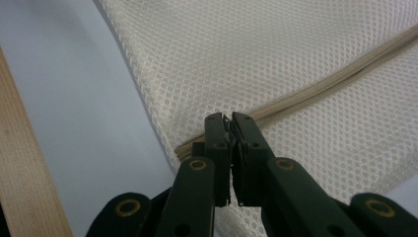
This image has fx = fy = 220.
Q: What depth would a depth sensor at the camera report for the zipper at pixel column 340, row 74 in centimeters? Answer in a sentence.
A: From the lens, the zipper at pixel column 340, row 74 is about 14.3 centimeters away.
Q: Pick the nearer of the spot at pixel column 230, row 106 and the spot at pixel column 239, row 12. Answer in a sentence.
A: When the spot at pixel column 230, row 106 and the spot at pixel column 239, row 12 are compared by distance to the camera, the closer is the spot at pixel column 230, row 106.
Q: What's the camera depth reading for the spot at pixel column 197, row 46 in centimeters? Answer in a sentence.
A: In camera coordinates, the spot at pixel column 197, row 46 has a depth of 14.1 centimeters.
Q: Which is more close to camera, the spot at pixel column 293, row 79 or the spot at pixel column 82, row 213? Answer in a sentence.
A: Of the spot at pixel column 82, row 213 and the spot at pixel column 293, row 79, the one nearer the lens is the spot at pixel column 82, row 213.
Q: distance from camera to the spot at pixel column 387, row 196 in centimeters? Answer in a sentence.
A: In this image, the depth of the spot at pixel column 387, row 196 is roughly 12.4 centimeters.
Q: Please compute the straight-line distance between the zipper at pixel column 340, row 74 and the spot at pixel column 239, row 12. Answer in centimeters. Answer in a sentence.
A: As the crow flies, the zipper at pixel column 340, row 74 to the spot at pixel column 239, row 12 is 8.2 centimeters.
